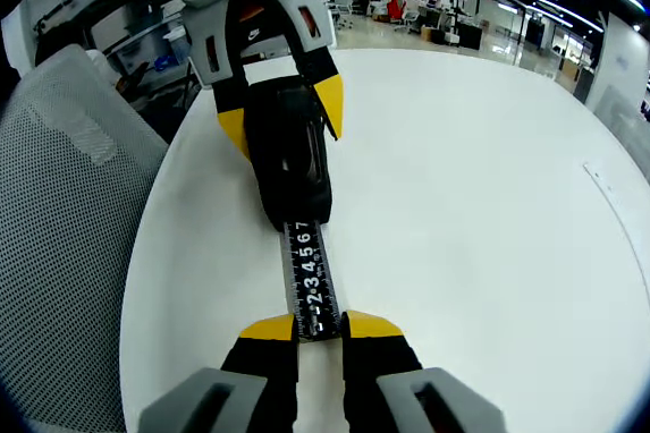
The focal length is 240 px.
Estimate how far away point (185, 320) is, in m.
0.123
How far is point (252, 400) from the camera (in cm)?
4.5
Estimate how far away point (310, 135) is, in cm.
13.0
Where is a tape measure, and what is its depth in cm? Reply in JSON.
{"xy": [317, 312], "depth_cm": 11.3}
